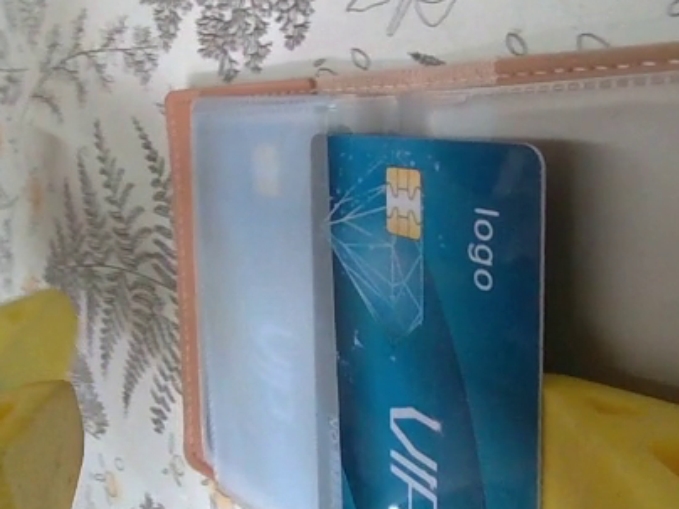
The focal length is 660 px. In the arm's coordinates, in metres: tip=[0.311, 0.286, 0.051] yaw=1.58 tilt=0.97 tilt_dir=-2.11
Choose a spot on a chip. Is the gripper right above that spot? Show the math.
Chip: at (404, 209)
Where the gripper would land: (404, 376)
Error right in the picture ~ 0.002 m
Error up in the picture ~ 0.027 m
Picture right, in the arm's axes = (cos(yaw), sin(yaw)) = (cos(1.58), sin(1.58)) = (-0.009, 1.000)
Picture up, in the arm's axes = (-sin(yaw), cos(yaw)) = (-1.000, -0.009)
Move = error right * picture right + error up * picture up = 0.002 * (-0.009, 1.000) + 0.027 * (-1.000, -0.009) = (-0.027, 0.002) m
Target = tip + move = (0.311, 0.286) + (-0.027, 0.002) = (0.284, 0.288) m
Distance to move = sqrt((-0.027)**2 + 0.002**2) = 0.027 m
Lined up (within 0.02 m)? 0.027 >= 0.02, so no
